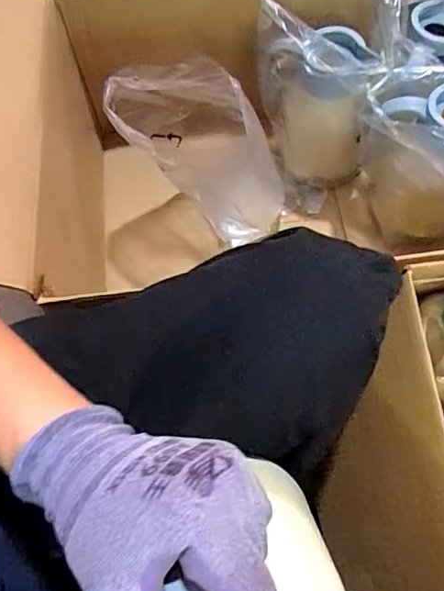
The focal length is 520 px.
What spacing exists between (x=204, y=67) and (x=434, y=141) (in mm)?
304

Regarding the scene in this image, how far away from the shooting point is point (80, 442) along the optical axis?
253mm

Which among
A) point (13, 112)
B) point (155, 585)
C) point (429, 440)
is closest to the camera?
point (155, 585)

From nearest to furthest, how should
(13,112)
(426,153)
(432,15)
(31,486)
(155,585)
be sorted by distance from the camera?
1. (155,585)
2. (31,486)
3. (426,153)
4. (432,15)
5. (13,112)

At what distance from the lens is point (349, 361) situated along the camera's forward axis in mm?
401

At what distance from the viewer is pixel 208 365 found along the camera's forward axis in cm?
42.7

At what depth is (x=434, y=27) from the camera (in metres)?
0.762

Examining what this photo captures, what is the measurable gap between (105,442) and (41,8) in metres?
0.743

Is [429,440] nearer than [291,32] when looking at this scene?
Yes

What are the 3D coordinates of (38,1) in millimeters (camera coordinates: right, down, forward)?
(-260, -419, 758)

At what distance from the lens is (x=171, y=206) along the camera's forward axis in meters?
0.886

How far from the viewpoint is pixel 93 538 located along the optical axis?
220 millimetres

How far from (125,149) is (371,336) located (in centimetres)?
67.3

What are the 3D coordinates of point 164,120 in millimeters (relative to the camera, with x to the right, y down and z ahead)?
(-82, -253, 760)

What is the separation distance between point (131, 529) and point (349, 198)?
77.6cm

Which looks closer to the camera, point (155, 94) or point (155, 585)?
point (155, 585)

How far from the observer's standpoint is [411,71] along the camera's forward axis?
68.0 cm

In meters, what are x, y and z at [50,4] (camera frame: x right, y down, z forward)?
(-0.240, -0.410, 0.749)

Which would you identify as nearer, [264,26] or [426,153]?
[426,153]

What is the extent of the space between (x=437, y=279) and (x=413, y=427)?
6.02 inches

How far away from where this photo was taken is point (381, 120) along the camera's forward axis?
0.684 meters

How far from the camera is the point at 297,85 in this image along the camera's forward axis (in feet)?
2.515

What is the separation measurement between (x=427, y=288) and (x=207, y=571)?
1.362 feet
